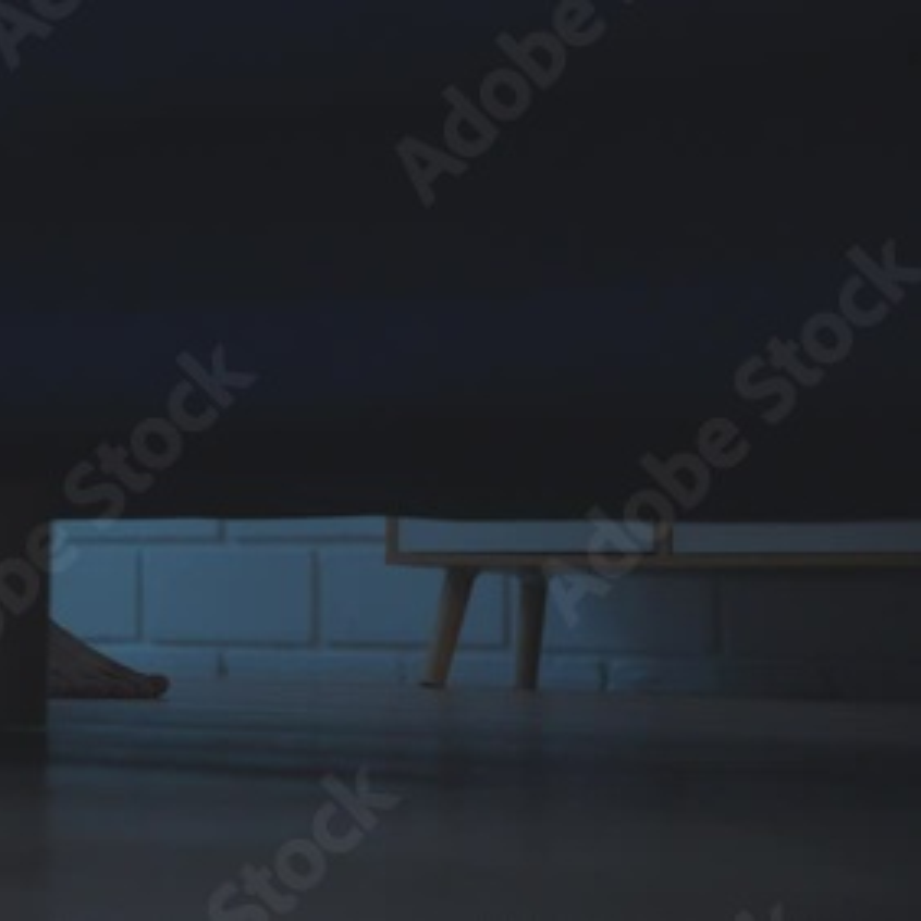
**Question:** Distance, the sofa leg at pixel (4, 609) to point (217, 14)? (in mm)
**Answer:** Somewhere around 478 mm.

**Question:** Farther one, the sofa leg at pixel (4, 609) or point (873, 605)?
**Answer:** That's point (873, 605).

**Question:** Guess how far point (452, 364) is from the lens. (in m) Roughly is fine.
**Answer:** Depth: 1.68 m.

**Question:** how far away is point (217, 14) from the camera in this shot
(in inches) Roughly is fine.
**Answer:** Roughly 62 in from the viewpoint.

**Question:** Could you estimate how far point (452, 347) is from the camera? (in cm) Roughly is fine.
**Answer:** The camera is 168 cm from point (452, 347).

